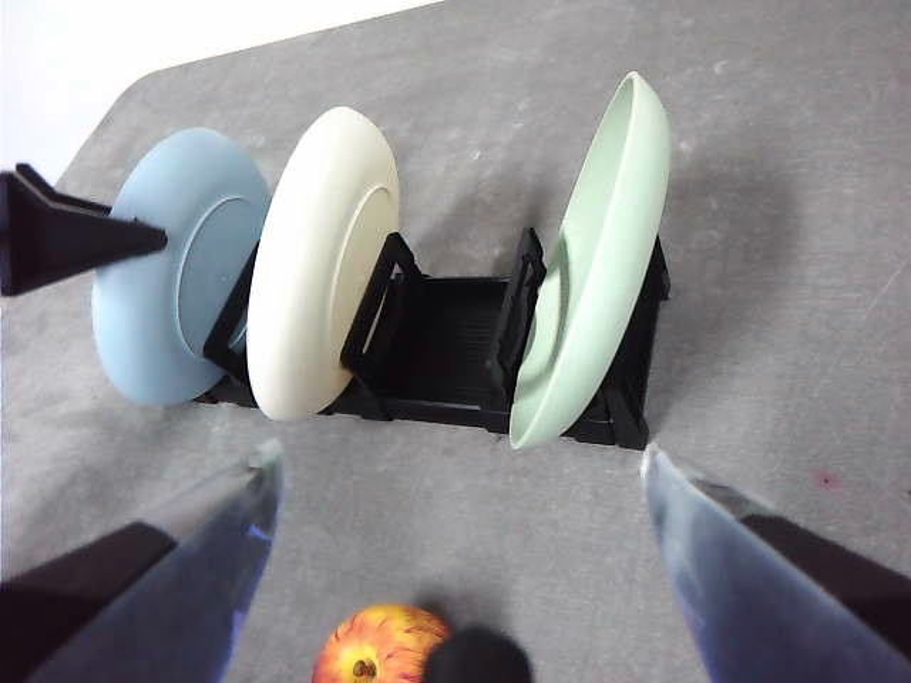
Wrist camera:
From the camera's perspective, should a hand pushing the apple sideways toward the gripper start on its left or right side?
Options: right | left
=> left
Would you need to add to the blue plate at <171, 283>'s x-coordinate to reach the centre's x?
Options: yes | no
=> yes
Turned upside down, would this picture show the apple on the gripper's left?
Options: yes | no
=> no
